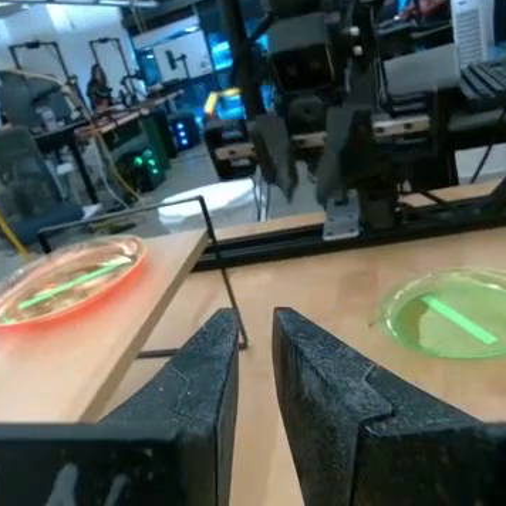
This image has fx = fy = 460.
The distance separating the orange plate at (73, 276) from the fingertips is 351 mm.
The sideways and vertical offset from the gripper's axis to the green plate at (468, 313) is 239 mm to the right and 153 mm down.
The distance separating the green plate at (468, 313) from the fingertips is 419 mm.
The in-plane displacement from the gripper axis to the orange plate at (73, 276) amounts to 143 mm to the left and 111 mm down.
